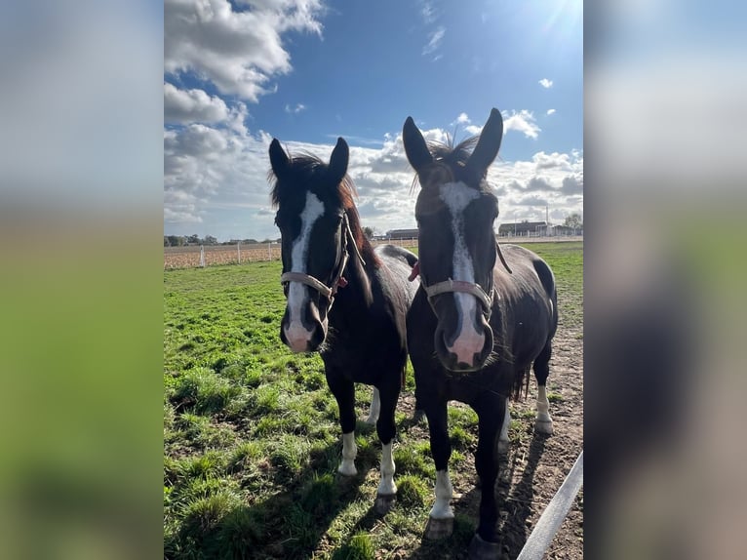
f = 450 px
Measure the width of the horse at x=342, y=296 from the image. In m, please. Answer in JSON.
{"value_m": 0.66}
